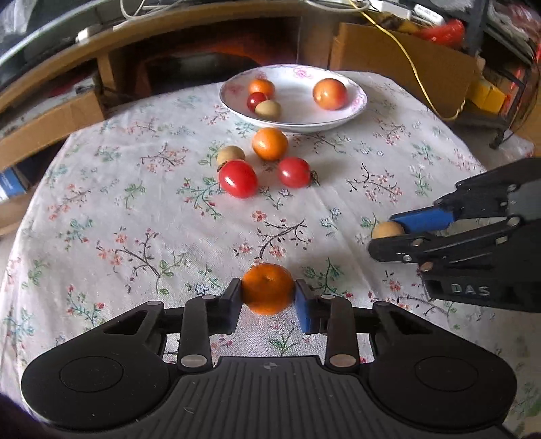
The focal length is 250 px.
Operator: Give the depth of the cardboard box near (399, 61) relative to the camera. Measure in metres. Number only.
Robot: 0.37
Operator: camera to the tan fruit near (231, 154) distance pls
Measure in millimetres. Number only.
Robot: 220
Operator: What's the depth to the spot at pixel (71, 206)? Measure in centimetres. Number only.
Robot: 20
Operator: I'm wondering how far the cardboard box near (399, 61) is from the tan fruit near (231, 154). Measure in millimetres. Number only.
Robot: 422
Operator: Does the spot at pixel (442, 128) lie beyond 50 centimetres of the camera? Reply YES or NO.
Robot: NO
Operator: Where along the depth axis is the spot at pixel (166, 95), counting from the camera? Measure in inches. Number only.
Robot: 14
